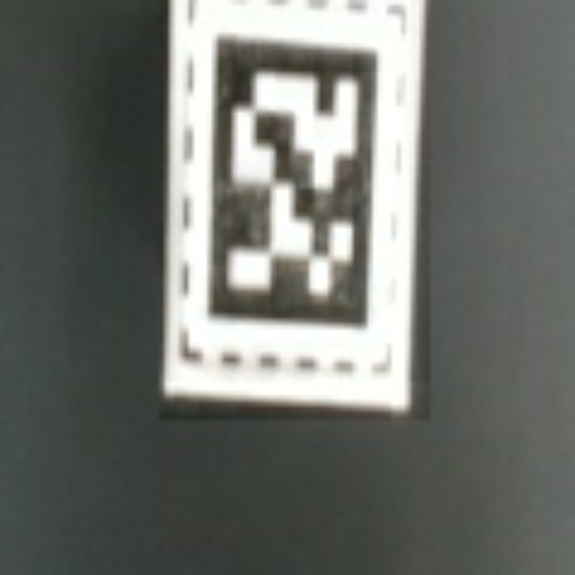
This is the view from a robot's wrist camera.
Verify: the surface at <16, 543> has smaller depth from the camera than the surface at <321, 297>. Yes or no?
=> No.
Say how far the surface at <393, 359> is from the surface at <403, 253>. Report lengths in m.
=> Around 0.008 m.
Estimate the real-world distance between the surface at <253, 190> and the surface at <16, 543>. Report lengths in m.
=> Straight line: 0.061 m.
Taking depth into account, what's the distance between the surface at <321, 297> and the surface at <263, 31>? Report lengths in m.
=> Roughly 0.020 m in a straight line.
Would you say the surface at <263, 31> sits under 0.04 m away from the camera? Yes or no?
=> No.
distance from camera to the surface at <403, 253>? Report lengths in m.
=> It's about 0.096 m away.
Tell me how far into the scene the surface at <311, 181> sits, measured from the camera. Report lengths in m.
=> Roughly 0.094 m from the viewpoint.
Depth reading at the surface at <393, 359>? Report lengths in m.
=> Roughly 0.097 m from the viewpoint.
